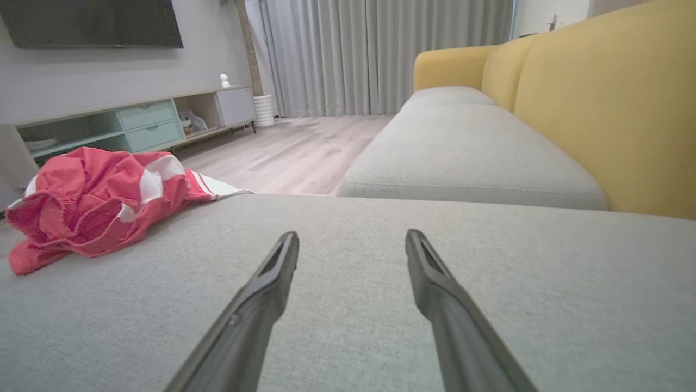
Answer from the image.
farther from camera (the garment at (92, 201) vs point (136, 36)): point (136, 36)
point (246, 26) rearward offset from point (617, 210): 2.34 m
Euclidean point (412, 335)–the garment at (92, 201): 0.43 m
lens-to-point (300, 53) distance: 3.45 m
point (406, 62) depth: 3.16 m
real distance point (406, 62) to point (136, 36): 2.64 m
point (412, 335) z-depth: 0.20 m
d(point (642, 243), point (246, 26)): 3.60 m
